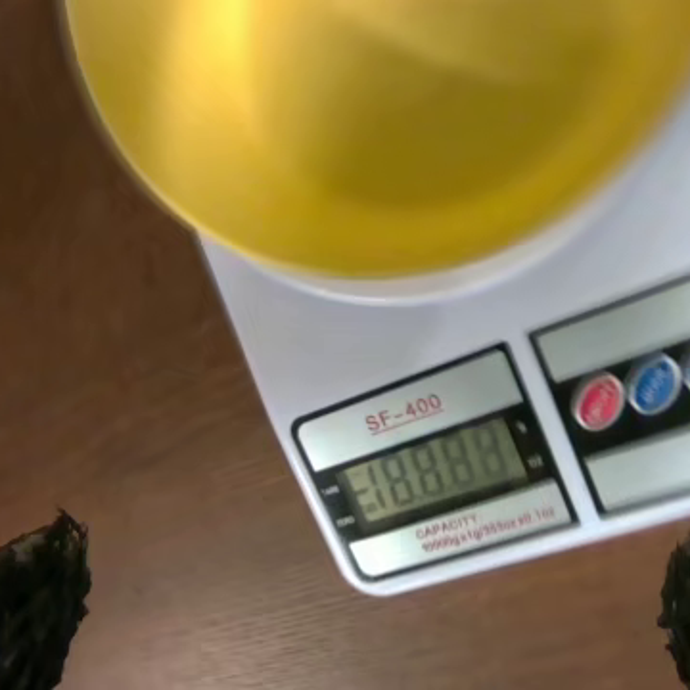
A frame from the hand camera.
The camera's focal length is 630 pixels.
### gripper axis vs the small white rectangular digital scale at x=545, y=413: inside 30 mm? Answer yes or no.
No

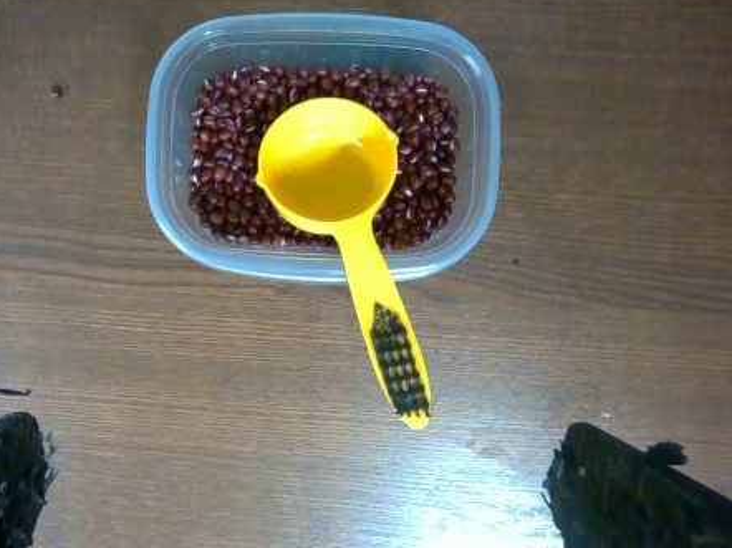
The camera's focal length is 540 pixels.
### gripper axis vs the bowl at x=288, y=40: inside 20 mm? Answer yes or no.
No

